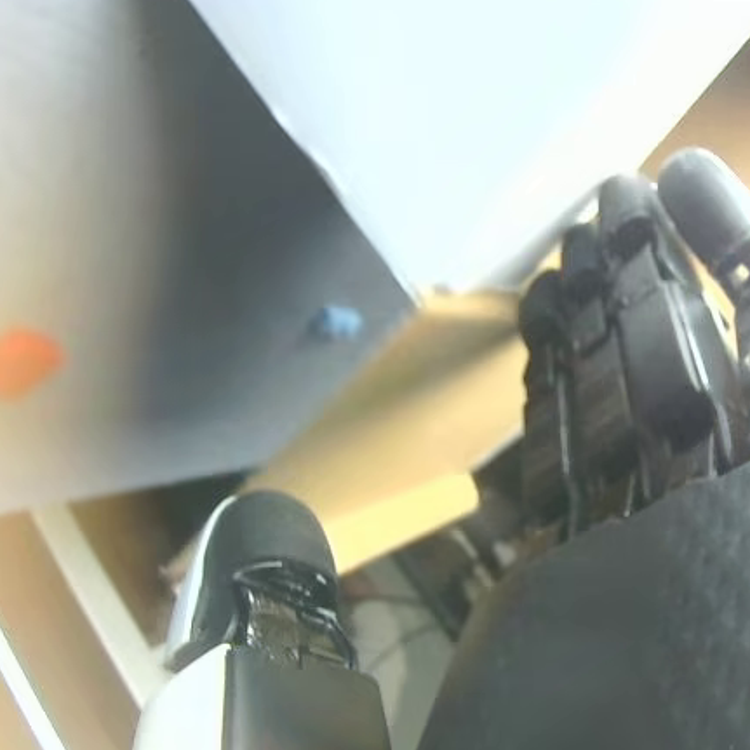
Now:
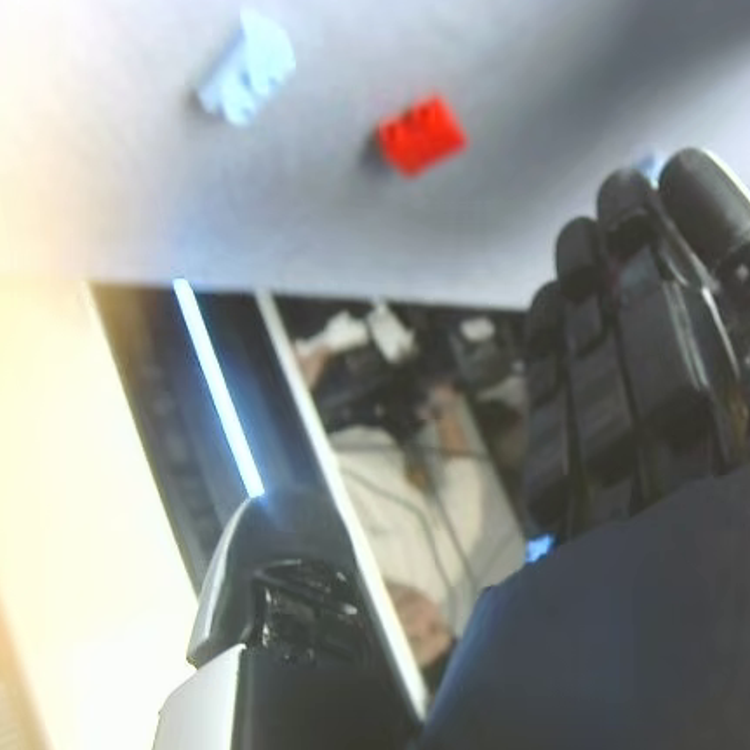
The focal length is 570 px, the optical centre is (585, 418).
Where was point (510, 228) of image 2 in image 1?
[208, 402]
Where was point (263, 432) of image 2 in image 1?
[39, 653]
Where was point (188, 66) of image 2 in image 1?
out of view
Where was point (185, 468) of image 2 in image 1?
out of view
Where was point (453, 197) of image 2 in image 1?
[110, 396]
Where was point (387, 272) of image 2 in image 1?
[86, 473]
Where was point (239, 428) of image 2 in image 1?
[7, 657]
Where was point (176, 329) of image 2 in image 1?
out of view
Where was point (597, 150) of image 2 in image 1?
[252, 321]
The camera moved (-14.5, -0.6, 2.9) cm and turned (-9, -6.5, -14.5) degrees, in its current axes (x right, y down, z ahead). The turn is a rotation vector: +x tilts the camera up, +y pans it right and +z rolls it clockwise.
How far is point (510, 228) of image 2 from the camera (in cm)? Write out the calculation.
Same point in image 1: (208, 402)
Lens distortion: small
Corrected for the turn = (208, 402) rotated by (9, 6.5, 14.5) degrees = (311, 233)
Disparity in x = 311 - 510 = -199 px
Pixels from centre = 311 - 585 = -274 px
Depth = (focal length * move right - pixels from centre * move ahead) / disparity = (570 * (-14.5) - (-274) * 2.9) / (-199) = (-8265 - (-794.6)) / (-199) = -7470.4 / (-199) = 37.5 cm
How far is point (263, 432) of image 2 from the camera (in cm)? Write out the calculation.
Same point in image 1: (39, 653)
Lens distortion: too large to triangulate
Depth by eye ≈ 51.2 cm
